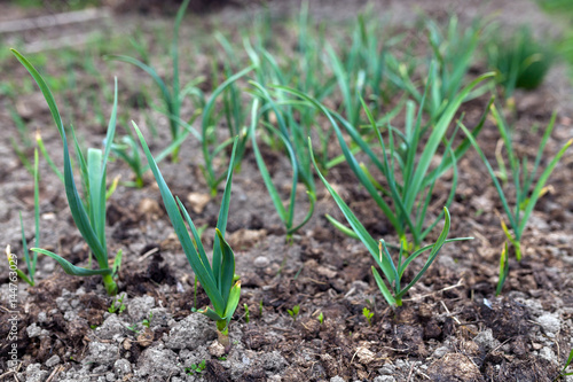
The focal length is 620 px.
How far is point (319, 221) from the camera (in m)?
0.761
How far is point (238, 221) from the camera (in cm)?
76.1
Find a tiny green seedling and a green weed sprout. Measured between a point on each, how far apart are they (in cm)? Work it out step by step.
Tiny green seedling: at (502, 270), depth ≈ 61.6 cm
Green weed sprout: at (92, 192), depth ≈ 59.8 cm
Difference in the image plane ≈ 41.2 cm
Depth difference = 61.6 − 59.8 = 1.8 cm
Total distance = √(difference in the image plane² + depth difference²) = √(41.2² + 1.8²) = 41.2 cm
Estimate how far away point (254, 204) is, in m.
0.793
